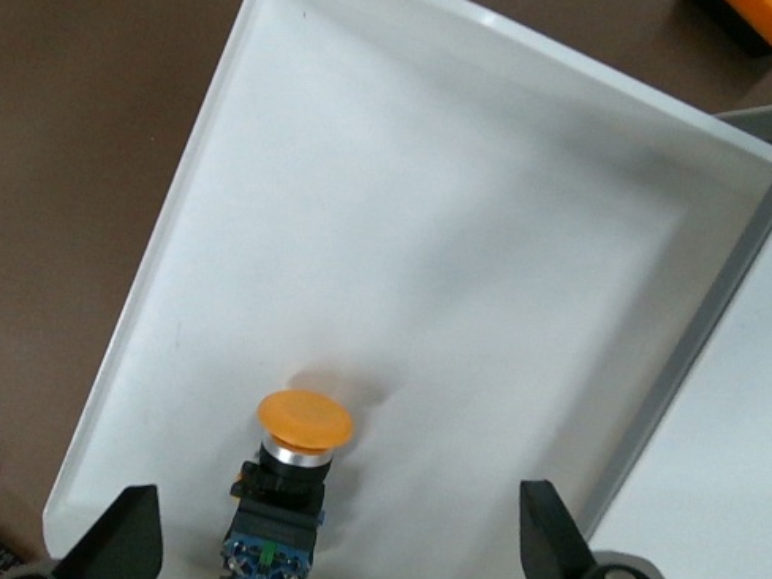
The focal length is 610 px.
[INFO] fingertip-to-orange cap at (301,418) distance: 7.8 cm
